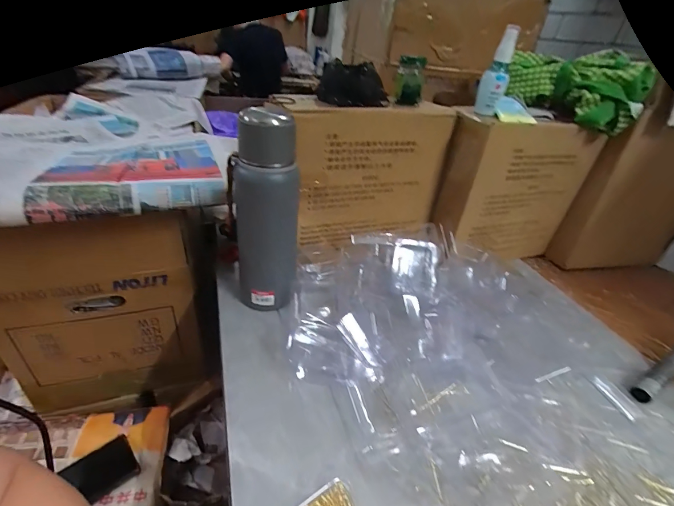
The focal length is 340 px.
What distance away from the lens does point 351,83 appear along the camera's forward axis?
496mm

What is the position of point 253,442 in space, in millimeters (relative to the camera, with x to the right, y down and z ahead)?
(-87, 196, 354)

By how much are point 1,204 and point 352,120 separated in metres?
0.432

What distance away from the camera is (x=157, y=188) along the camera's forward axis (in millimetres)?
455

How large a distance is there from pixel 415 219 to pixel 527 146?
211 millimetres

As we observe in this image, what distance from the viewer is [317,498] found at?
303mm

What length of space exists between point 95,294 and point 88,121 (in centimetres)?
44.0

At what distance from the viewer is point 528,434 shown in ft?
1.261

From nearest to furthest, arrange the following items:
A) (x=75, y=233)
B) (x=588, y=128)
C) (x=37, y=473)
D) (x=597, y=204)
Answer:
(x=37, y=473) → (x=75, y=233) → (x=588, y=128) → (x=597, y=204)

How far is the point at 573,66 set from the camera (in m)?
0.560

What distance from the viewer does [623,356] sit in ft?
1.704

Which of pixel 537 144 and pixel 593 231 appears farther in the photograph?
pixel 593 231

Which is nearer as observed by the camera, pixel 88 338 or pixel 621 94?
pixel 621 94

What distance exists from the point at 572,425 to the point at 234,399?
39.1 cm

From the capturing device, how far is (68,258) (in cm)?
53.4

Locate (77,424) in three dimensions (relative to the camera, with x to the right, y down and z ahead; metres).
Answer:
(-0.462, 0.304, 0.610)

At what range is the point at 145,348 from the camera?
67.8 cm

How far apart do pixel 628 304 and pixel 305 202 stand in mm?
653

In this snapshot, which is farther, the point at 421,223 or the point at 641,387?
the point at 421,223

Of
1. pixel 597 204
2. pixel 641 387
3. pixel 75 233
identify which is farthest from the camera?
pixel 597 204

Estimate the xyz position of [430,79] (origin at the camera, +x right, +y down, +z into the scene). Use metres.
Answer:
(0.191, -0.353, 0.698)

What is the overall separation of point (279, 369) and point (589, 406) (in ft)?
1.273

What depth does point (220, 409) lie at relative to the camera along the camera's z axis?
2.321ft
